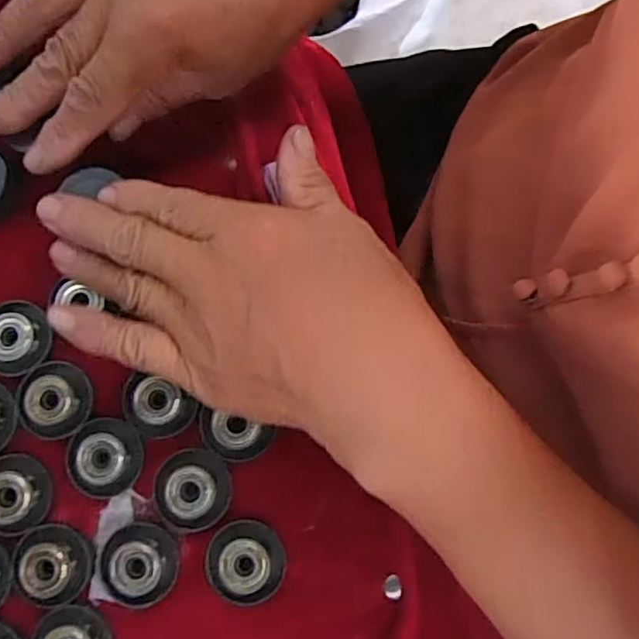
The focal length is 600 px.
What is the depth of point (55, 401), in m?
0.256
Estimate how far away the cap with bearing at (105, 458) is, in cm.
25.7
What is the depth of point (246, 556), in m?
0.245
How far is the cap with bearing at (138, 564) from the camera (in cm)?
25.0
